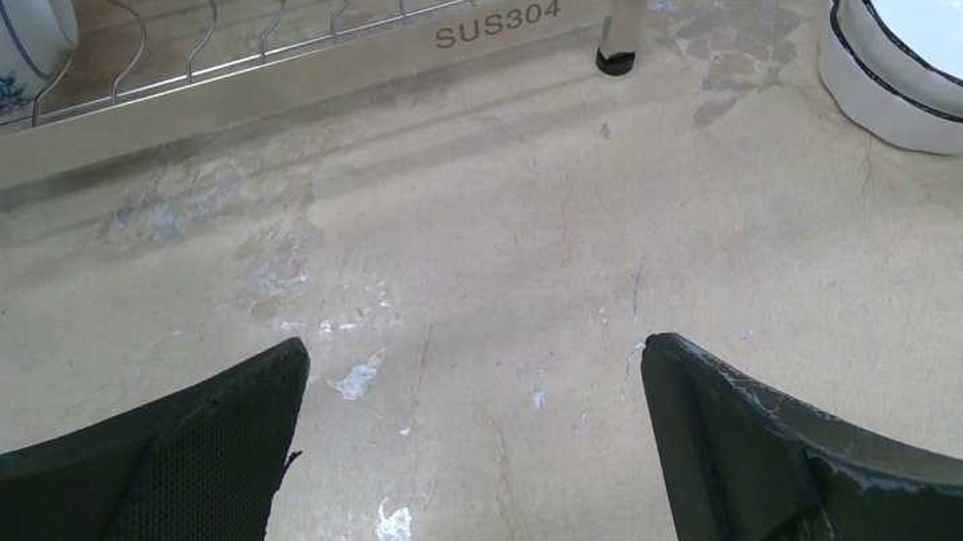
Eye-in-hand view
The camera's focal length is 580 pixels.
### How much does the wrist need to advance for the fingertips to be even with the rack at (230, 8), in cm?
29.1 centimeters.

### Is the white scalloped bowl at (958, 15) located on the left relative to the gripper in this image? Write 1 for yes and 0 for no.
0

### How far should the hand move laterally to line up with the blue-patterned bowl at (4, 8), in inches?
My estimate is 8.3 inches to the left.

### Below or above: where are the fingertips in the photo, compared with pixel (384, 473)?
In the photo, the fingertips are above pixel (384, 473).

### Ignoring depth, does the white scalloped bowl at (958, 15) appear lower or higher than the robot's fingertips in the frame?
In the frame, the white scalloped bowl at (958, 15) appears higher than the robot's fingertips.

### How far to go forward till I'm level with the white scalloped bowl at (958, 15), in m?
0.239 meters or so.

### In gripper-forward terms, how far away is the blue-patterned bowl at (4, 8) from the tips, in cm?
16.1 centimeters more.

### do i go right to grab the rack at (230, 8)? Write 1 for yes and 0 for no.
0

